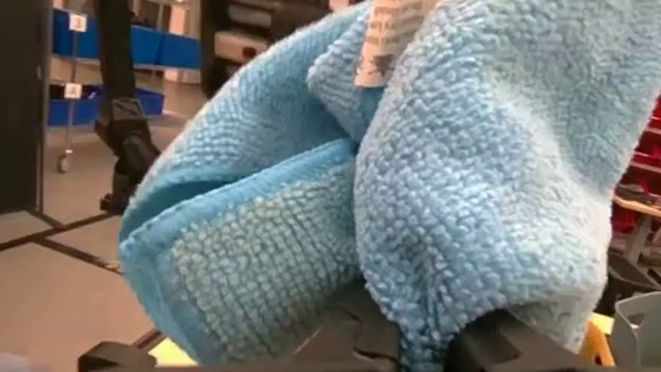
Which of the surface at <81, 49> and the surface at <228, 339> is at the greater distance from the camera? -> The surface at <81, 49> is deeper.
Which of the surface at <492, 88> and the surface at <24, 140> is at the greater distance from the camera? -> The surface at <24, 140> is deeper.
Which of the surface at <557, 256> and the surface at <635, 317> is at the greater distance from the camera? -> The surface at <635, 317> is deeper.
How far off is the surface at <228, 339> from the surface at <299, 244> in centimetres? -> Roughly 2.5 cm.
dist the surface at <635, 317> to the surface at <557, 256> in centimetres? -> About 52.2 cm, straight-line.
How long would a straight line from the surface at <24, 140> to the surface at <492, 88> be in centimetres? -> Straight line: 277.5 cm.
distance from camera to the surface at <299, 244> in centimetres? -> The depth is 9.8 cm.
